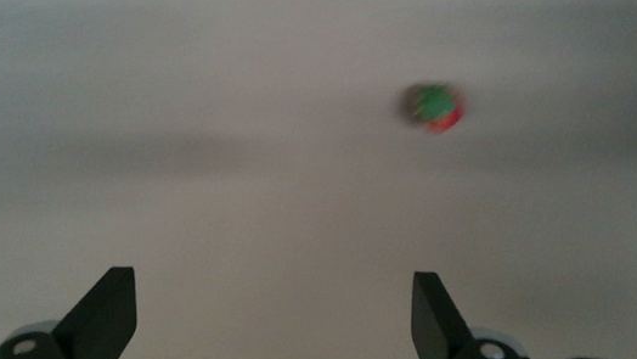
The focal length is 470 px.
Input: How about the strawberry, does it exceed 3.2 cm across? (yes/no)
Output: Yes.
